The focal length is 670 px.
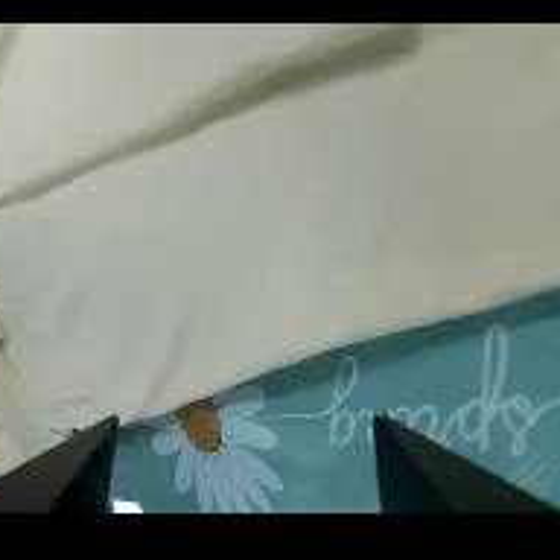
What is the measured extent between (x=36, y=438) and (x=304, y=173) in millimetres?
379

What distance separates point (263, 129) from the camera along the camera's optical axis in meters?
0.268

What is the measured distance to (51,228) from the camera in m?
0.414

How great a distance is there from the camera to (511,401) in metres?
0.230

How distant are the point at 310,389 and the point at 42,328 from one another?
0.249m

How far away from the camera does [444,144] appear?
21.7 cm

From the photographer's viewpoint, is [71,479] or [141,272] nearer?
[71,479]

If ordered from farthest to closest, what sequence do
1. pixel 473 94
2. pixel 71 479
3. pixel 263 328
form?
pixel 263 328 > pixel 473 94 > pixel 71 479

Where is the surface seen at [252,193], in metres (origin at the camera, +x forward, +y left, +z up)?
(0.283, 0.012, 0.036)

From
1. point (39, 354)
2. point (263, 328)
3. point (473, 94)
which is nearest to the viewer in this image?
point (473, 94)

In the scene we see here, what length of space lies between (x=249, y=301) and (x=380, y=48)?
12.8 cm

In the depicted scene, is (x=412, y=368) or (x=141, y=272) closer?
(x=412, y=368)

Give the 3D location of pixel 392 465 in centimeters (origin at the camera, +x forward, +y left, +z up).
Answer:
(17.9, -3.0, -5.0)

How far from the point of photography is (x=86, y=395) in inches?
17.77

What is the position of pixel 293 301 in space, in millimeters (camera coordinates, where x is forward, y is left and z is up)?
(287, -6, -9)

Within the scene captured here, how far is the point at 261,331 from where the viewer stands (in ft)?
1.008

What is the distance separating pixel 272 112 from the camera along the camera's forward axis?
262 millimetres

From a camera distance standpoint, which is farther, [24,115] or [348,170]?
[24,115]

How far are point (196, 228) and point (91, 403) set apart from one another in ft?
0.639

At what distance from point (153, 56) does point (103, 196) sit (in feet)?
0.302

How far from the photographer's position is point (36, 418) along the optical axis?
51.8 centimetres

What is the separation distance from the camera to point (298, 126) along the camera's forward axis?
25.5cm

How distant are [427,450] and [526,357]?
0.238 ft
